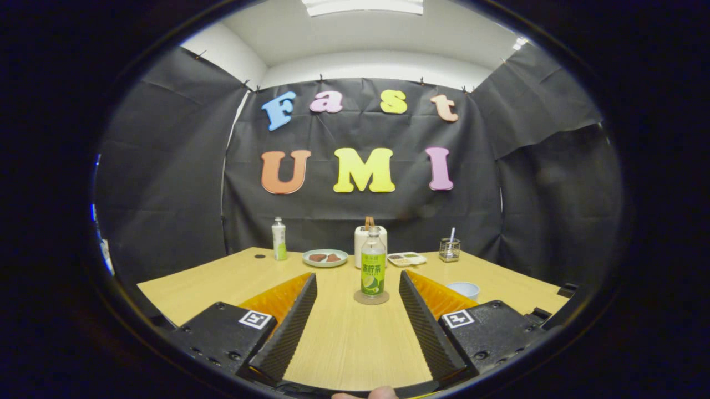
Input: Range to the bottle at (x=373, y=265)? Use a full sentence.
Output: From where the picture was taken, the bottle at (x=373, y=265) is about 0.385 metres away.
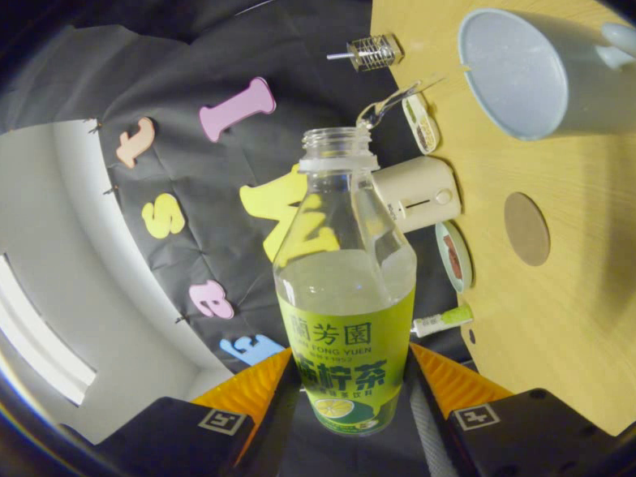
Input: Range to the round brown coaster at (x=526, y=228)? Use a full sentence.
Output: From where the picture was taken, the round brown coaster at (x=526, y=228) is about 0.274 metres away.
